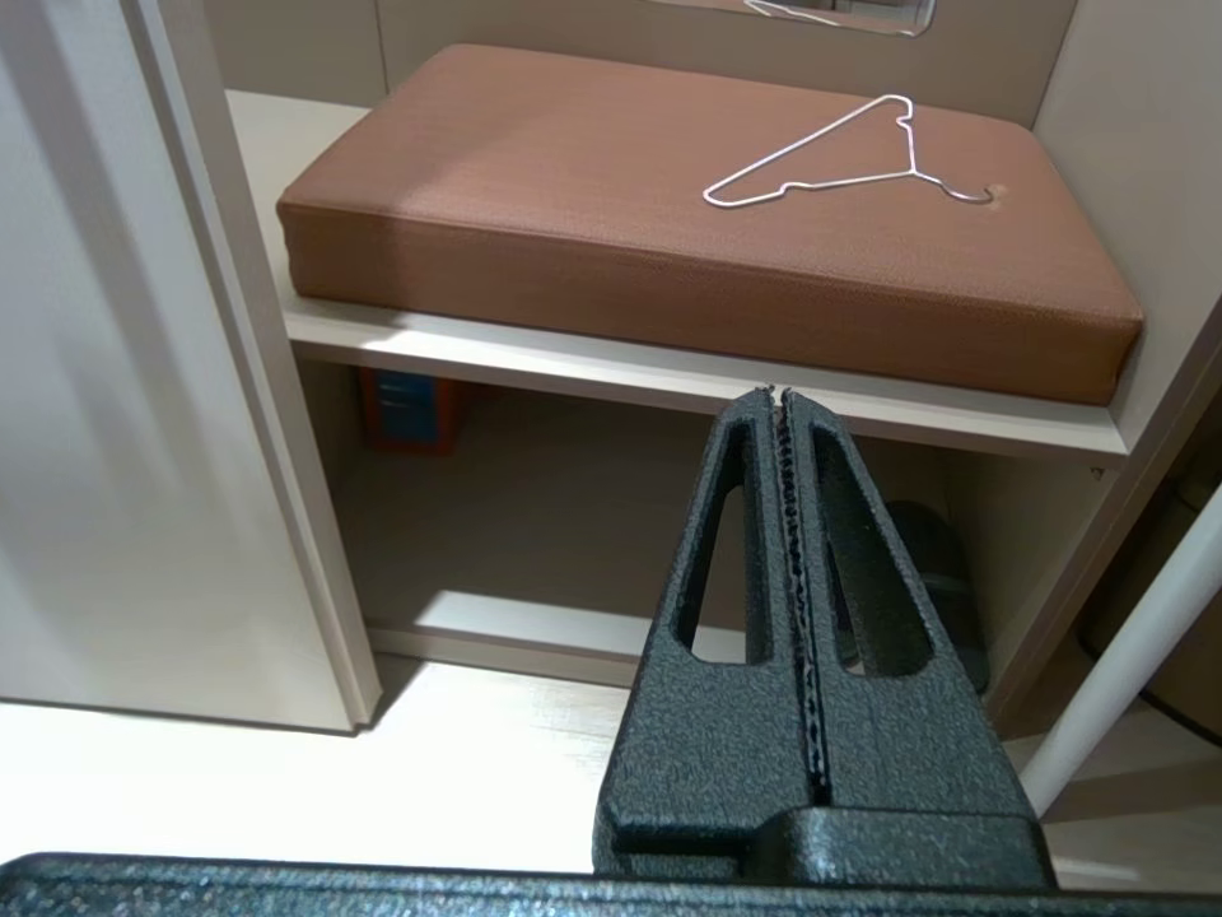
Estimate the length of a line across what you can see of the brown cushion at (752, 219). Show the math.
Real size ≈ 65.7 cm
Endpoints: (317, 159), (1113, 269)
Size in pixels = sqrt((1113 - 317)^2 + (269 - 159)^2) = 804 px
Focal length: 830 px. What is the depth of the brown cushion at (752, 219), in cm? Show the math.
Distance from the camera = focal length * real size / size in pixels = 830 * 65.7 / 804 = 67.8 cm
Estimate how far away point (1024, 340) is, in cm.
63.9
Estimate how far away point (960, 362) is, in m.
0.66
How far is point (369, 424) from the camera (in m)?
1.02
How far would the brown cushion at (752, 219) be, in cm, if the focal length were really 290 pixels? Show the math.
Distance from the camera = focal length * real size / size in pixels = 290 * 65.7 / 804 = 23.7 cm
